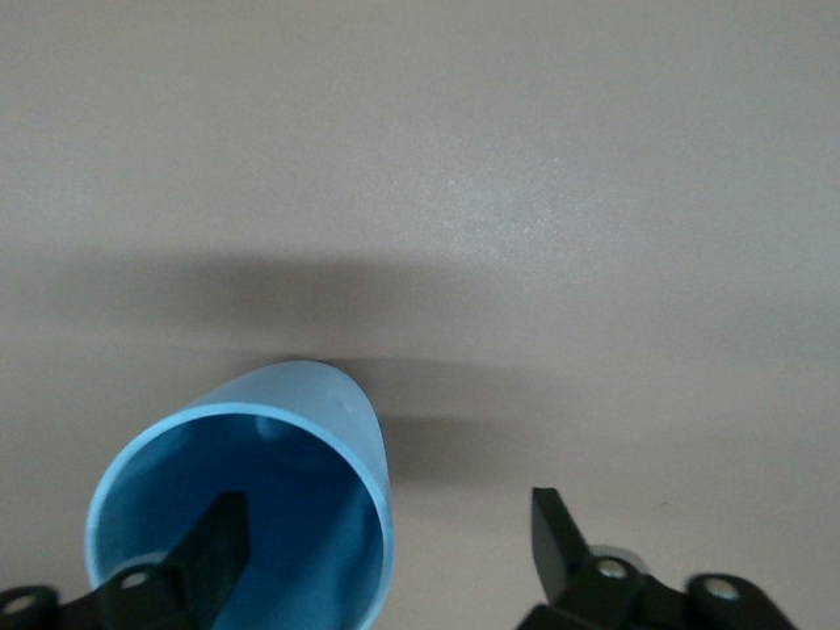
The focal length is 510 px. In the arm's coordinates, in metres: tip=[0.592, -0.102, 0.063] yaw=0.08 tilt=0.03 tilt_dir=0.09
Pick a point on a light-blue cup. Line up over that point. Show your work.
Light-blue cup: at (334, 537)
Going straight down, the gripper lands at: (389, 501)
Offset right in the picture ≈ -0.022 m
Offset up in the picture ≈ -0.026 m
Picture right, in the arm's axes = (cos(yaw), sin(yaw)) = (cos(0.08), sin(0.08)) = (0.997, 0.080)
Picture up, in the arm's axes = (-sin(yaw), cos(yaw)) = (-0.080, 0.997)
Move = offset right × picture right + offset up × picture up = -0.022 × (0.997, 0.080) + (-0.026) × (-0.080, 0.997) = (-0.020, -0.028) m
Target = tip + move = (0.592, -0.102) + (-0.020, -0.028) = (0.572, -0.130) m
Length of the move = √((-0.020)² + (-0.028)²) = 0.034 m
Lined up to begin with (within 0.02 m)? 0.034 ≥ 0.02, so no
